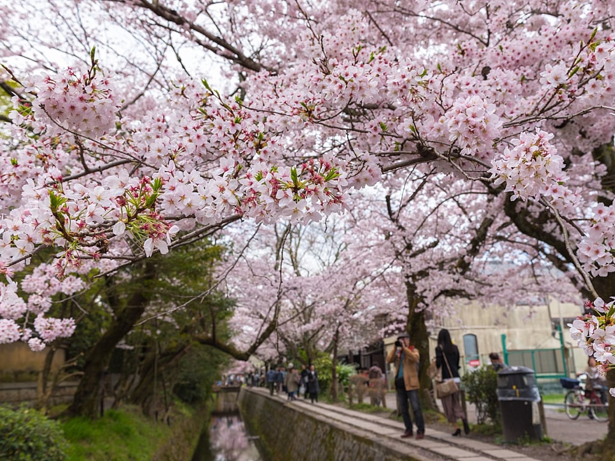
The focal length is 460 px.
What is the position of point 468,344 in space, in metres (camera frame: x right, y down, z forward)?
(9.23, 6.54, 26.36)

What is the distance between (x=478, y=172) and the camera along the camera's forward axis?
2.59m

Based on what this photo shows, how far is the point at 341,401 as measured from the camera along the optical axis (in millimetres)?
15539

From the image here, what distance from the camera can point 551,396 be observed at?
50.7 feet

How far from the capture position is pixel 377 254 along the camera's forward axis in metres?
12.1

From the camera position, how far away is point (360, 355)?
112 ft

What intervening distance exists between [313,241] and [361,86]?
56.6ft

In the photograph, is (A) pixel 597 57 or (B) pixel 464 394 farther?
(B) pixel 464 394

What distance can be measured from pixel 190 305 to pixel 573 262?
7842 mm

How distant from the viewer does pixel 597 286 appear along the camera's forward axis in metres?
4.97

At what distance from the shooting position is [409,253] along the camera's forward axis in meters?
9.29

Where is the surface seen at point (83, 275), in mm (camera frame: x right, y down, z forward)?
(-3791, 756, 7758)

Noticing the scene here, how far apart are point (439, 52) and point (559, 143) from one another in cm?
236

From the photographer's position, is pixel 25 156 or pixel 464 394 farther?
pixel 464 394

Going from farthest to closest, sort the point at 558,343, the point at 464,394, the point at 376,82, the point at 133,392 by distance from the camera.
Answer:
the point at 558,343, the point at 133,392, the point at 464,394, the point at 376,82

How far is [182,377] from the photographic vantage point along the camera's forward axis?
18875mm

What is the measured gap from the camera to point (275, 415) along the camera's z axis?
57.3 ft

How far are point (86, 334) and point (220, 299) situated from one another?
160 inches

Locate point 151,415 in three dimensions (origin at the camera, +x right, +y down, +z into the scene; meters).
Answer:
(-4.41, 5.20, 12.94)

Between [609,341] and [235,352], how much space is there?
8894 millimetres

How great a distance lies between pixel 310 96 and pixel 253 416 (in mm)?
25778

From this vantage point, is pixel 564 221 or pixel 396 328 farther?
pixel 396 328

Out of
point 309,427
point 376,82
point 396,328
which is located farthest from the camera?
point 396,328
